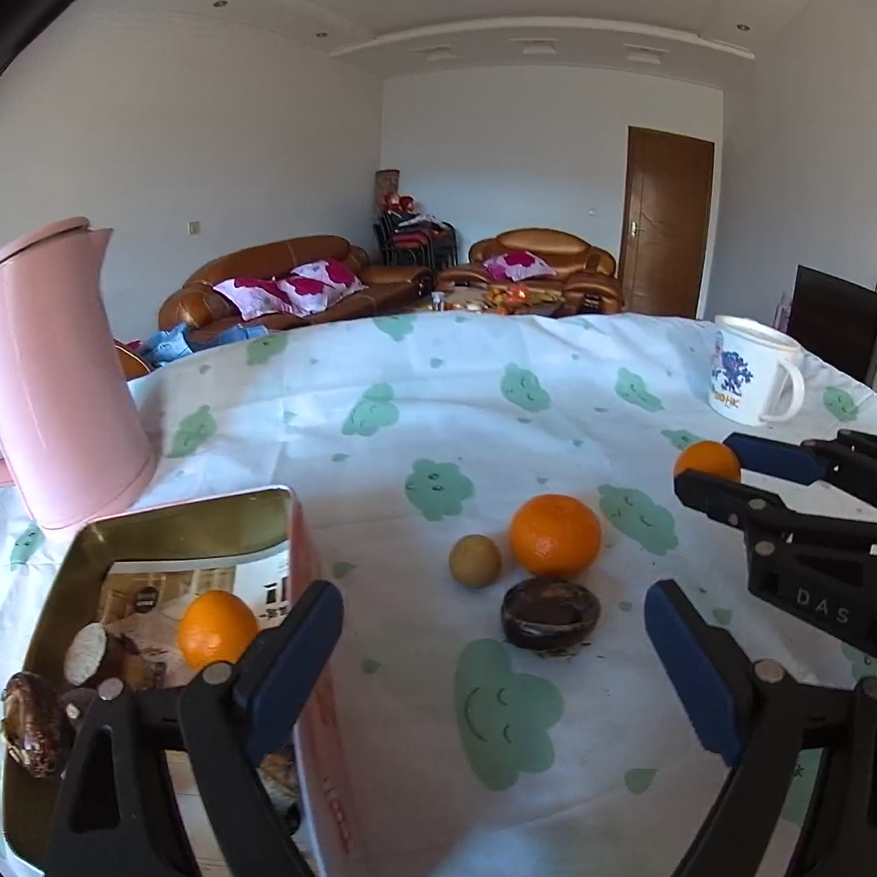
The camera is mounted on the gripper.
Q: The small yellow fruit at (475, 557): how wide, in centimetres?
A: Looks like 2.5 centimetres.
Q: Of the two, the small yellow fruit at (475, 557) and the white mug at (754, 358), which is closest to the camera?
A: The small yellow fruit sits closer.
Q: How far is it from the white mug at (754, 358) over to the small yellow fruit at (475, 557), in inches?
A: It's about 13.1 inches.
